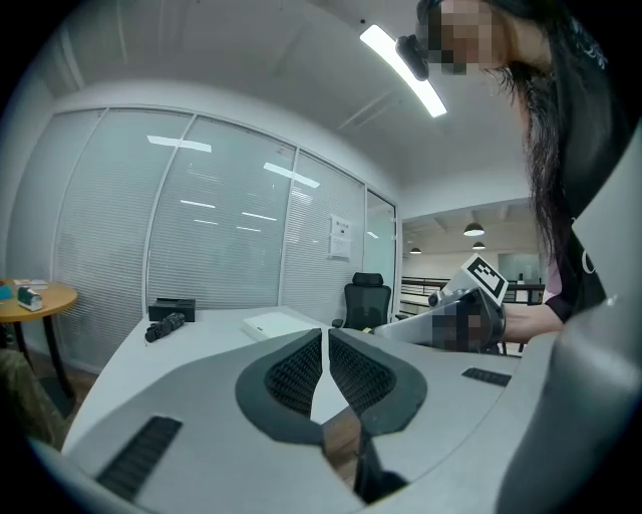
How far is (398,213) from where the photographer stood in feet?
8.103

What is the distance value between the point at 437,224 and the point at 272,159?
5.290 metres

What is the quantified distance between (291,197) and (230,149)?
2.295 feet

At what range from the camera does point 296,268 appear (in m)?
1.369

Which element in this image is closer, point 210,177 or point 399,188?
point 210,177

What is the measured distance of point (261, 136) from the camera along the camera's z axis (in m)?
1.171

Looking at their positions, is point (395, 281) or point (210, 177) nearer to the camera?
point (210, 177)

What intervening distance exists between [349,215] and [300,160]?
835mm

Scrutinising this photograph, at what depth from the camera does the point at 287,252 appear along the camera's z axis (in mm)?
1323

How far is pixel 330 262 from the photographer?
5.244 ft

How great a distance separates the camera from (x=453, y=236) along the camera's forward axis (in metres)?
4.026

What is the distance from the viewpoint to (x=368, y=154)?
2.044m

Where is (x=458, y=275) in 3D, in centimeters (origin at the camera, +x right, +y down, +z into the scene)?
(16.0, 2.2, 14.0)

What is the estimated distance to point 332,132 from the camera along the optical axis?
1652 mm

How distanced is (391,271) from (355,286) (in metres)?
1.085

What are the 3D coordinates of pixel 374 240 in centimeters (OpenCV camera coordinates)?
(76.0, -23.0, 209.1)

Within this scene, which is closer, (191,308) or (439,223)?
(191,308)

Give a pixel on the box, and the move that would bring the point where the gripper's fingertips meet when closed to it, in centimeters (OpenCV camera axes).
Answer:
(272, 323), offset (-25.0, 27.9, 58.2)
